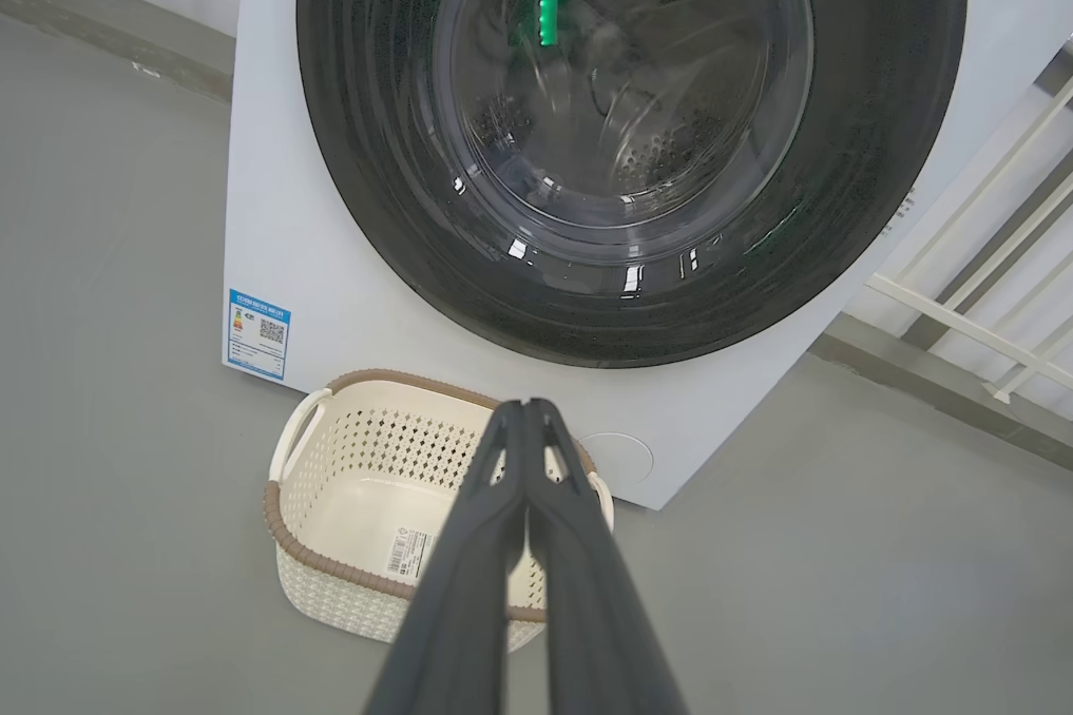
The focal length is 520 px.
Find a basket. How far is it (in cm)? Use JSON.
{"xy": [365, 479], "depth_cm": 55.9}
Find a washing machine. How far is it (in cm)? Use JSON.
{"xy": [590, 162], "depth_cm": 46.2}
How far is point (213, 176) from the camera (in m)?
0.871
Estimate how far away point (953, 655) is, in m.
0.681
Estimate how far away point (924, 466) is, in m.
1.080
